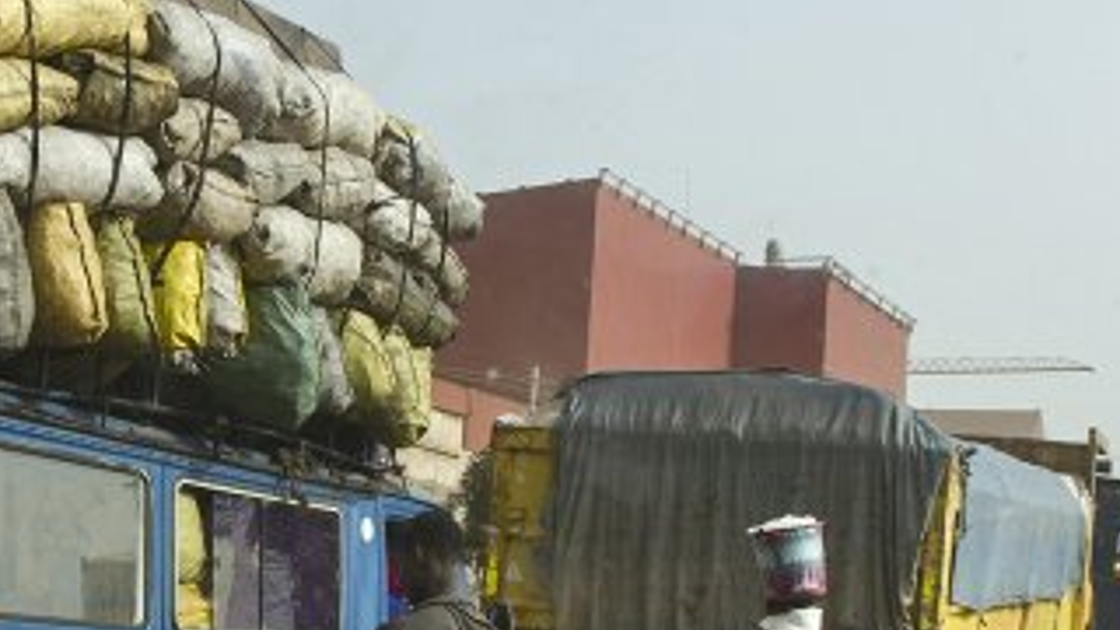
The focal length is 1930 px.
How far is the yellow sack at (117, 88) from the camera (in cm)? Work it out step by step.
Opposite edges: (58, 70), (180, 90)
True size ≈ 39.3 cm
Apparent size = √((180 - 58)² + (90 - 70)²) = 124 px
Distance from the camera = focal length · true size / apparent size = 1930 · 39.3 / 124 = 611.7 cm
